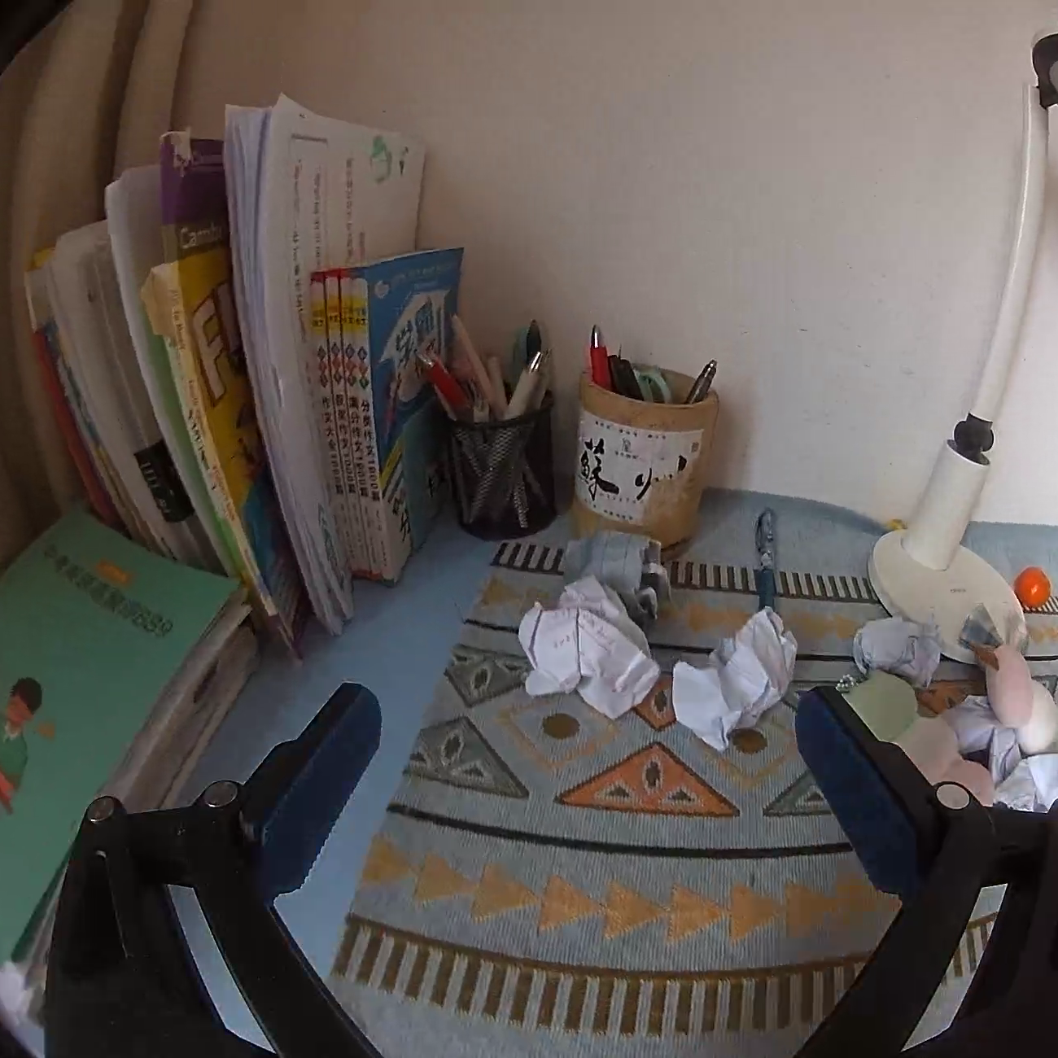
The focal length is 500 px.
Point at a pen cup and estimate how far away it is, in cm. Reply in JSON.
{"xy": [500, 465], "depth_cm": 35.2}
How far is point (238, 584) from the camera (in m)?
0.229
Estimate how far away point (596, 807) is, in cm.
21.1
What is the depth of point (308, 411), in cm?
23.0
